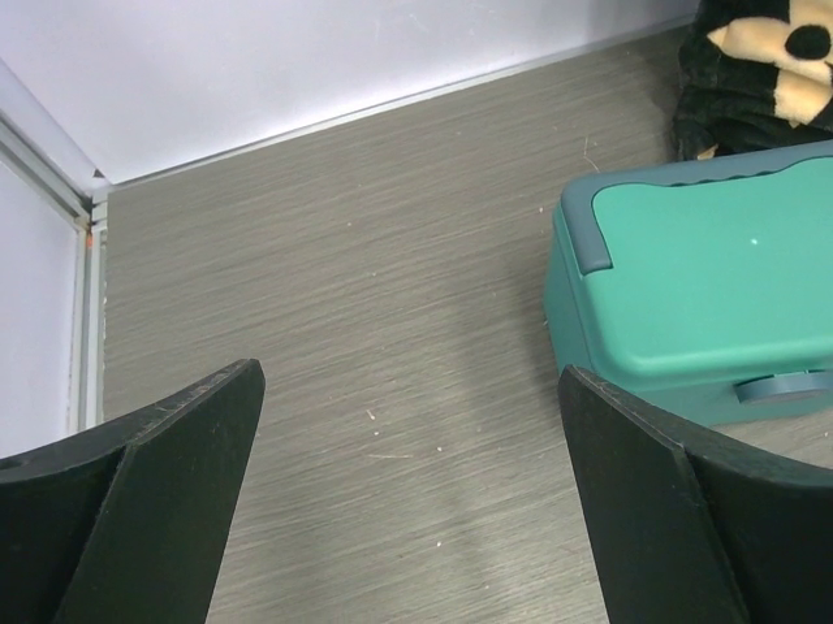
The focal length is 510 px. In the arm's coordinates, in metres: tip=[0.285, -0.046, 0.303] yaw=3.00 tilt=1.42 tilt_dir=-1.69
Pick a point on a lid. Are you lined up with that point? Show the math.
Lid: pixel (716, 289)
Where the gripper would land, going straight down: (457, 524)
Error right in the picture ≈ 0.162 m
Error up in the picture ≈ 0.103 m
Picture right, in the arm's axes = (cos(yaw), sin(yaw)) = (cos(3.00), sin(3.00)) = (-0.990, 0.141)
Picture up, in the arm's axes = (-sin(yaw), cos(yaw)) = (-0.141, -0.990)
Move = error right · picture right + error up · picture up = 0.162 · (-0.990, 0.141) + 0.103 · (-0.141, -0.990) = (-0.175, -0.079) m
New position = tip + move = (0.285, -0.046) + (-0.175, -0.079) = (0.110, -0.125) m
Distance to move = √((-0.175)² + (-0.079)²) = 0.192 m
Lined up (within 0.02 m)? 0.192 ≥ 0.02, so no
